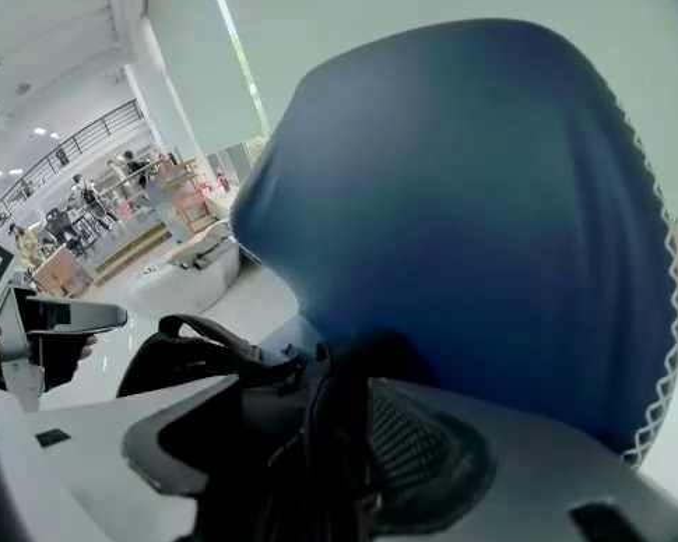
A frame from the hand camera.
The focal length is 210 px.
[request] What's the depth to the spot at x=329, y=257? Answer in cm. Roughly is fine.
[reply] about 26 centimetres
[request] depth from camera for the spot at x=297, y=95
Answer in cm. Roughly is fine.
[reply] about 20 centimetres
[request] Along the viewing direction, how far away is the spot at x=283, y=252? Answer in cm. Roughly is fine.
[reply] about 30 centimetres
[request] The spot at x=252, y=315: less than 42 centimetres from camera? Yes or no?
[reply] no
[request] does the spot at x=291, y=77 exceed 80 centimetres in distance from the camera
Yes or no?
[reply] no
